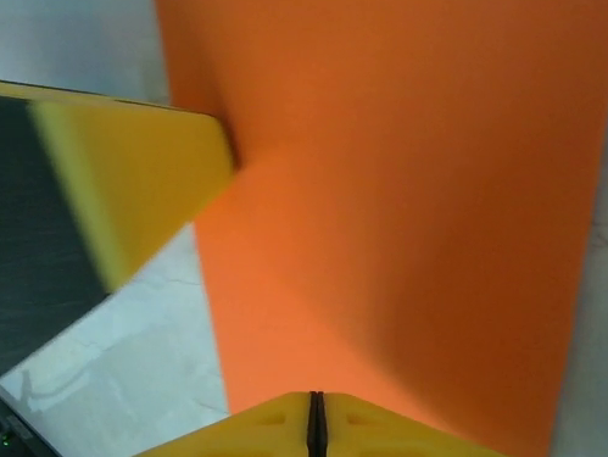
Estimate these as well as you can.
Prompt: Of the surface at 238,59 and the surface at 72,389, which sits deeper in the scene?
Options: the surface at 72,389 | the surface at 238,59
Response: the surface at 72,389

Prompt: Could you estimate how far the surface at 236,416 is from the camera?
Options: 0.078 metres | 0.115 metres | 0.169 metres | 0.249 metres
Response: 0.078 metres

Prompt: Q: distance between the surface at 72,389 and the surface at 218,258?
Options: 0.095 metres | 0.204 metres
Response: 0.204 metres

Prompt: I need to know which of the surface at 327,176 and the surface at 338,428 is farther from the camera.
Options: the surface at 338,428 | the surface at 327,176
Response: the surface at 327,176

